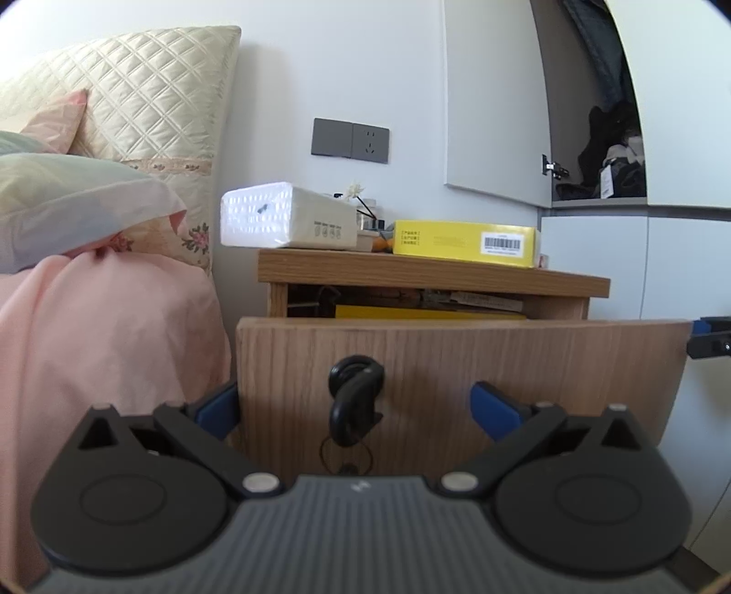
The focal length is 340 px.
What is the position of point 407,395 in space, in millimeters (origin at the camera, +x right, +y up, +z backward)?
(19, -39, -140)

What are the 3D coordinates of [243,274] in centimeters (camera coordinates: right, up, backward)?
(-24.5, 6.1, -66.2)

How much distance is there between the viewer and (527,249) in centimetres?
30.0

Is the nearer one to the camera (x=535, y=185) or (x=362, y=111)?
(x=362, y=111)

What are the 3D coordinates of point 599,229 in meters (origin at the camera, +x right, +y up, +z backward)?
(0.567, 0.178, -0.651)

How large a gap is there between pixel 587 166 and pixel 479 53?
1.569 ft

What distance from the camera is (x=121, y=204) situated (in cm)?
26.3

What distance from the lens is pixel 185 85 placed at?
45.1cm

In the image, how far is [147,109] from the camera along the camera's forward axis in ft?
1.414

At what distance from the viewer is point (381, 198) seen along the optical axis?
730mm

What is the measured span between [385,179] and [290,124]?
0.806 ft

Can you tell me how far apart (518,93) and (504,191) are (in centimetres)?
31.5

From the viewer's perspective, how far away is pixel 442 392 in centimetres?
14.4

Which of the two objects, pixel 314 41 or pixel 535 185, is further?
pixel 535 185

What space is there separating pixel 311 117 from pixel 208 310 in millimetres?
492

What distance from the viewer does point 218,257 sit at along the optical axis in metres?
0.641

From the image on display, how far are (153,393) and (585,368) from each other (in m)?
0.266

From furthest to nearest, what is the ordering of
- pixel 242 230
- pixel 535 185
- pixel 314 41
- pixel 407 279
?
1. pixel 535 185
2. pixel 314 41
3. pixel 242 230
4. pixel 407 279

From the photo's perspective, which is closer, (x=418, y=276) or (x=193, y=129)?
(x=418, y=276)

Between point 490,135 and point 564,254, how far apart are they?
1.201ft

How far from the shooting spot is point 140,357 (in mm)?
183

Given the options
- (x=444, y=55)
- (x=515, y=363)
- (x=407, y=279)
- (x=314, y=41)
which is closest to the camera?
(x=515, y=363)

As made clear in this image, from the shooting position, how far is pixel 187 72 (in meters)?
0.447
